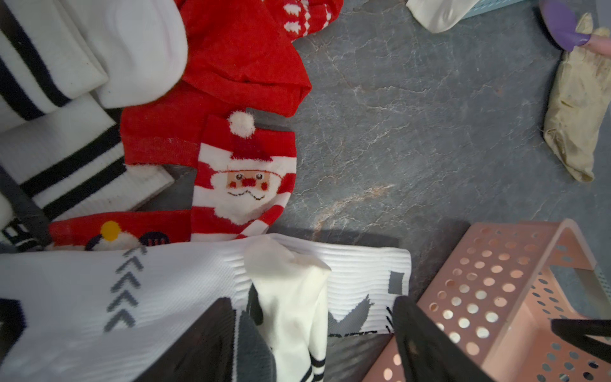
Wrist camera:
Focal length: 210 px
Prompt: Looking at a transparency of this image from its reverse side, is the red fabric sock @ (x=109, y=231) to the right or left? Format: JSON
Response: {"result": "right"}

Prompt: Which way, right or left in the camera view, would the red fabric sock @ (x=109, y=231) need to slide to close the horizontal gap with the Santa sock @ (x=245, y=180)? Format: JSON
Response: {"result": "right"}

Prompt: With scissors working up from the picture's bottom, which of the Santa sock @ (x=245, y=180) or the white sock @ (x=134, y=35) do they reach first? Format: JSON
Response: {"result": "the Santa sock"}

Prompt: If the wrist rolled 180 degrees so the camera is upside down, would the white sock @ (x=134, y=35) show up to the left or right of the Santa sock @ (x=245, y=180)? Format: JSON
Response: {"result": "right"}

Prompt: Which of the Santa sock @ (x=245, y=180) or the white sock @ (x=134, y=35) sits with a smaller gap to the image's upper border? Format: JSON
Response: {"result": "the white sock"}

